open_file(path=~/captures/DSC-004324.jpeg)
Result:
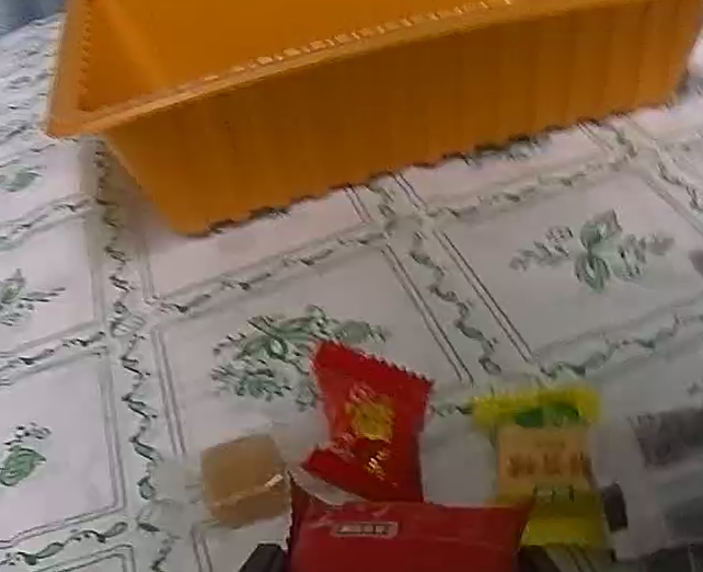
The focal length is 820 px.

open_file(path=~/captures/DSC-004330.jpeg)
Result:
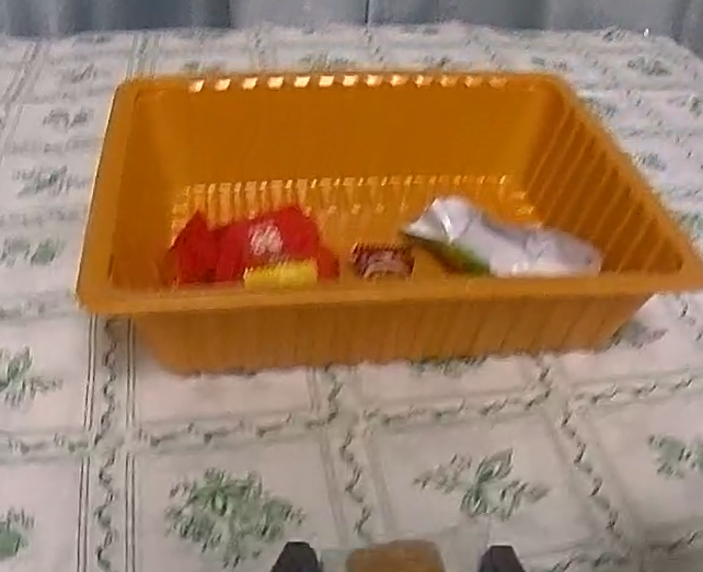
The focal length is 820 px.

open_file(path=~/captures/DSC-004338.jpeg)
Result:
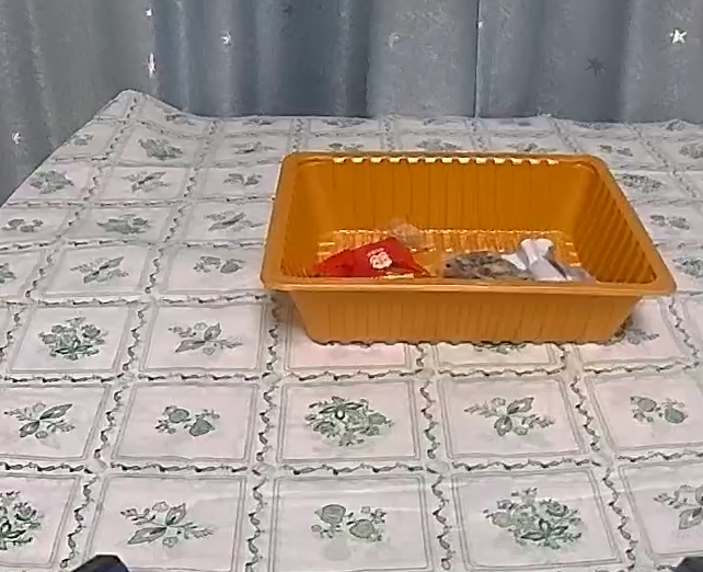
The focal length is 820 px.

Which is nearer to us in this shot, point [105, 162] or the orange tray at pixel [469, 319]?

I'd say the orange tray at pixel [469, 319].

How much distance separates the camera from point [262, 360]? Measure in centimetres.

About 55.5 centimetres.

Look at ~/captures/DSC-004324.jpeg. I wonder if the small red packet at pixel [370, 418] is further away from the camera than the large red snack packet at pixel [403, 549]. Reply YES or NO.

YES

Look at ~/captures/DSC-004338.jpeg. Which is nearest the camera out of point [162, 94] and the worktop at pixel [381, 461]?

I'd say the worktop at pixel [381, 461].

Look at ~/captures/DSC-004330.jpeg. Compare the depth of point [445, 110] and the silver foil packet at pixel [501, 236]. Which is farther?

That's point [445, 110].

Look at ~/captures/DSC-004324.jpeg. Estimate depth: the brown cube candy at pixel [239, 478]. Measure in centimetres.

20.1 centimetres or so.

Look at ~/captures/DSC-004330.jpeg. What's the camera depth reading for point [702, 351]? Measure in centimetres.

I'd estimate 40.1 centimetres.

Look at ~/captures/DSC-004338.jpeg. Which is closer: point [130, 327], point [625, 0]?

Point [130, 327] is nearer the lens.

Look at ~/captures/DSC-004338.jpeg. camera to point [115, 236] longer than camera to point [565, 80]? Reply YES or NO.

NO

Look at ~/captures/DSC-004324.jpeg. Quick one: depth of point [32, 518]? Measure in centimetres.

Around 21.1 centimetres.

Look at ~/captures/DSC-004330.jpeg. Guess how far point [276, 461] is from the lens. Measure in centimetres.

Approximately 33.2 centimetres.

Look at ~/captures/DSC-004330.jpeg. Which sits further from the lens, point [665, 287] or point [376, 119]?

That's point [376, 119].

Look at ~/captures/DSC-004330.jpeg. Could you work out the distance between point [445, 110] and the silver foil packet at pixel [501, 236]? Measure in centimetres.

About 11.4 centimetres apart.

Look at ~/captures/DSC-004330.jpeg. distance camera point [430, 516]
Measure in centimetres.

The camera is 31.4 centimetres from point [430, 516].

